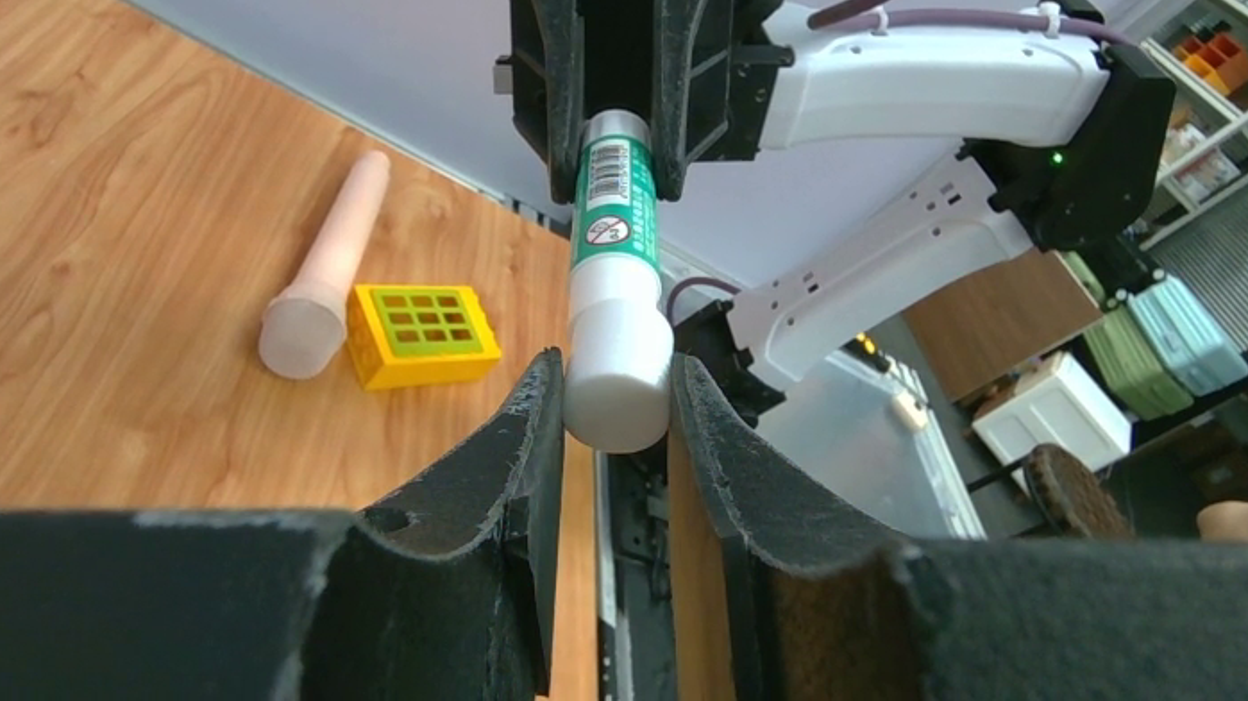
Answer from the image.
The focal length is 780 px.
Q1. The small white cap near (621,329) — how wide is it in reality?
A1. roughly 0.017 metres

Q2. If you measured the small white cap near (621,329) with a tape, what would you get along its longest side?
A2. roughly 0.027 metres

